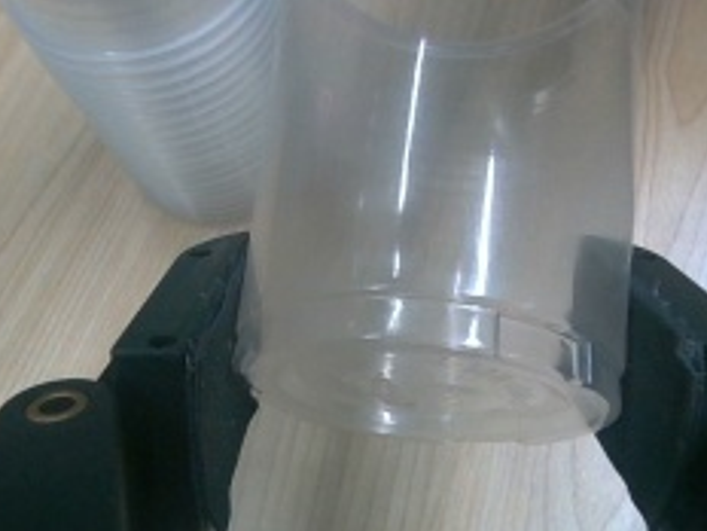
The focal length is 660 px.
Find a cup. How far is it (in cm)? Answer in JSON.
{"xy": [431, 328], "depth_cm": 7.3}
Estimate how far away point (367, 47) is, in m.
0.083
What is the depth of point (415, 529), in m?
0.195
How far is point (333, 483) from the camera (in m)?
0.202
